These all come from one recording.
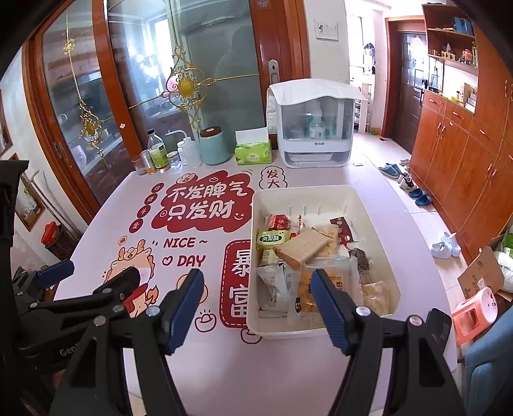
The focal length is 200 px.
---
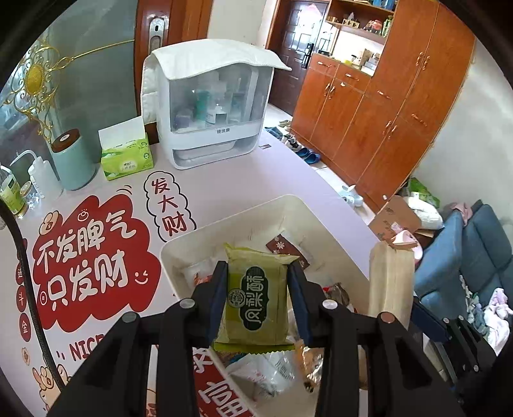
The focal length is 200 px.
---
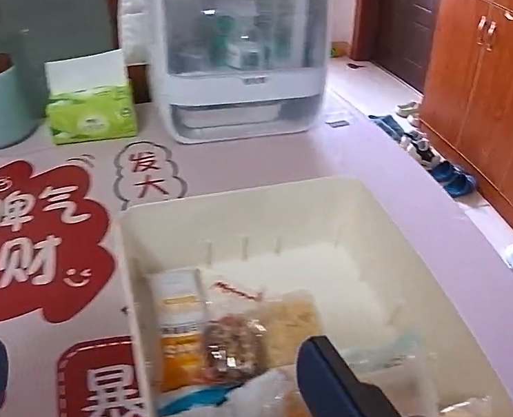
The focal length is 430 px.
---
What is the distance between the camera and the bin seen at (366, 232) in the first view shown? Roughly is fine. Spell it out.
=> Thirty-six centimetres.
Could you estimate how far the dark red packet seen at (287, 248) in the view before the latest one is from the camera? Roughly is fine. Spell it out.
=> Thirty-five centimetres.
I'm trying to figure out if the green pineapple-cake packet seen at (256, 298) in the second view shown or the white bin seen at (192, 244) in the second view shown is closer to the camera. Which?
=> The green pineapple-cake packet.
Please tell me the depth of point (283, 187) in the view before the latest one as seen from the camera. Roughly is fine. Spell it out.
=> Forty-seven centimetres.
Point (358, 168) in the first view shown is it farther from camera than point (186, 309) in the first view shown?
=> Yes.
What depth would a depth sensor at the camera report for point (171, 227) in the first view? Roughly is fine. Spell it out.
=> Fifty-two centimetres.
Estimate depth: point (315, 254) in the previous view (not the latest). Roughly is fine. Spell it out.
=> Thirty-four centimetres.
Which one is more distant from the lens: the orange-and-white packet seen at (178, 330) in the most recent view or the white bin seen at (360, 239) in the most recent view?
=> The white bin.
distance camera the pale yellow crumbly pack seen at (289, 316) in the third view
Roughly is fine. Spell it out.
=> Thirty-five centimetres.
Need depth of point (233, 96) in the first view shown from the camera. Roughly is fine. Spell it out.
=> Sixty-five centimetres.
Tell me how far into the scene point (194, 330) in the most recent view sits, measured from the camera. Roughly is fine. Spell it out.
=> Thirty-three centimetres.
